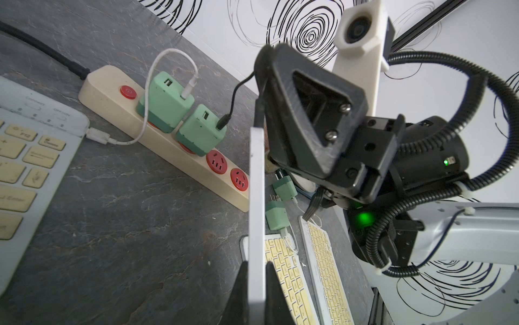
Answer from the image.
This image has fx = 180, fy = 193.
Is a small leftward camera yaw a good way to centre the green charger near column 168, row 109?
yes
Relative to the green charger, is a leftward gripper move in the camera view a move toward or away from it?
toward
